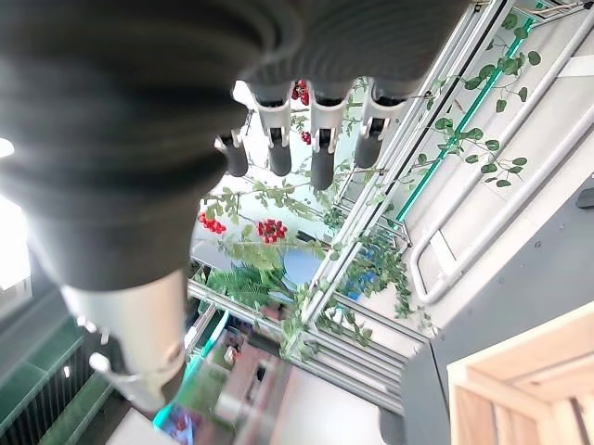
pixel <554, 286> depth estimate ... 46 cm
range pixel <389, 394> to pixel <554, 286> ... 98 cm
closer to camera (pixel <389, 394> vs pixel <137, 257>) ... pixel <137, 257>
